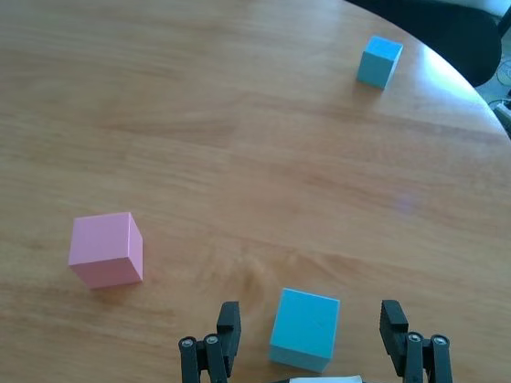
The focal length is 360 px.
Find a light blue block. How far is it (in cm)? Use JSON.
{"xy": [305, 329], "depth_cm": 17.2}
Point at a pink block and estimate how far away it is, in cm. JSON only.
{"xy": [107, 250], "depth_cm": 18.9}
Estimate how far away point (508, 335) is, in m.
0.21
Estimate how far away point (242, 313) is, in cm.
20.7
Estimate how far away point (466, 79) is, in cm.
103.1
